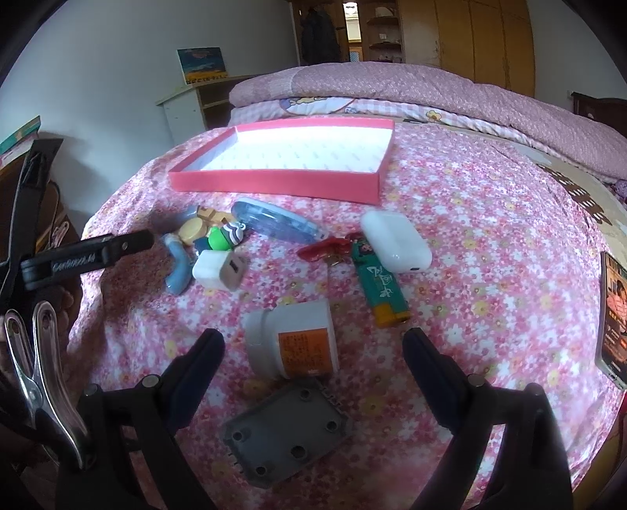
From where the picture was taken, the point at (128,364) is about 0.14 m away.
The distance between the lens and the point at (472,265) is 0.16 m.
From the camera, the point at (219,152) is more distant than the point at (444,211) by 0.16 m.
